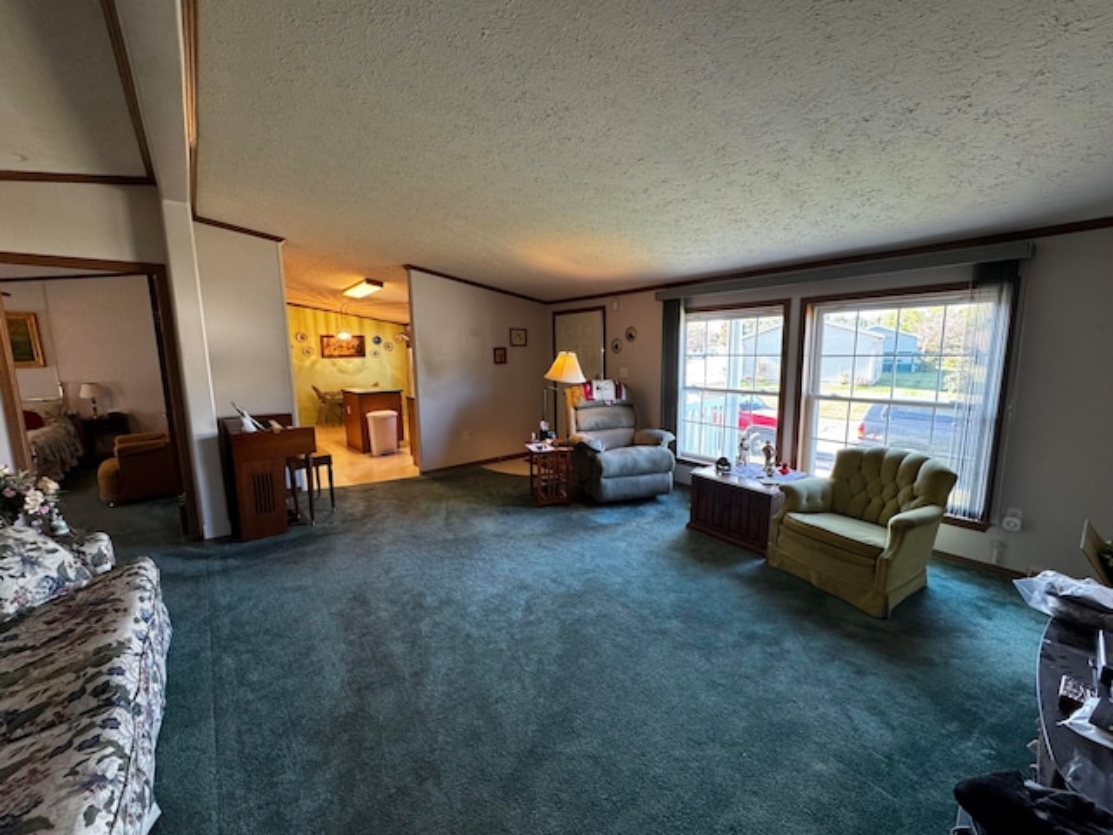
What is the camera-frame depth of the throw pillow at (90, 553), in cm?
241.0
